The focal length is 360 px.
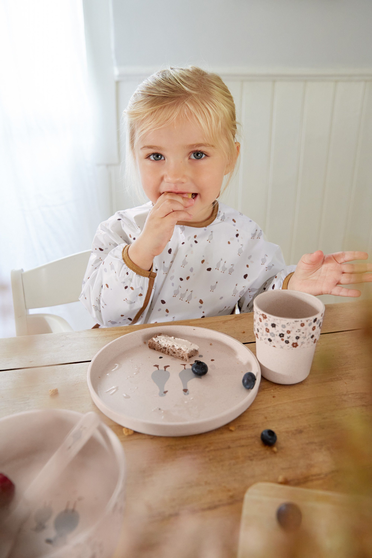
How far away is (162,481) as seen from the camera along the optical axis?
36 cm

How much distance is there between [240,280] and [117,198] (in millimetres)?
852

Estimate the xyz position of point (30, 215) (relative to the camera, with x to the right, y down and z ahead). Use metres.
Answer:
(-0.65, -0.27, 1.53)

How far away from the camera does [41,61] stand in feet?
4.45

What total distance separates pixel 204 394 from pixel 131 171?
2.40ft

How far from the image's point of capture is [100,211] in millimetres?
1625

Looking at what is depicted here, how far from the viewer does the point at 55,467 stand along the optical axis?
26 centimetres

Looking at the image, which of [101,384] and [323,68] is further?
[323,68]

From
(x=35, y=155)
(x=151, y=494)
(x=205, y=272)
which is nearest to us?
(x=151, y=494)

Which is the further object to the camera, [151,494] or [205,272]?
[205,272]

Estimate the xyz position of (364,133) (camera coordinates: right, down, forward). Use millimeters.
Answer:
(799, -649, 1625)

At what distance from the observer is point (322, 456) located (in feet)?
1.28

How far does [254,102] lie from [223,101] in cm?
72

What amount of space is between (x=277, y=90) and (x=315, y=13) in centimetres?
29

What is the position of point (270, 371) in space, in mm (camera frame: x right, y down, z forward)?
(120, 131, 515)

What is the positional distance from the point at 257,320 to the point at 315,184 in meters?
1.37

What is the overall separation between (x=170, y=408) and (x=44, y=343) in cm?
30

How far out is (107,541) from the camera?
0.22 meters

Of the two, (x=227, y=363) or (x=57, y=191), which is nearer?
(x=227, y=363)

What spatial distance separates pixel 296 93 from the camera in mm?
1510

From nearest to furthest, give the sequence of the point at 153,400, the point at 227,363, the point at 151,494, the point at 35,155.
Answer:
the point at 151,494 → the point at 153,400 → the point at 227,363 → the point at 35,155

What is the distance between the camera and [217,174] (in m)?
0.85

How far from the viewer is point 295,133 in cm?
158
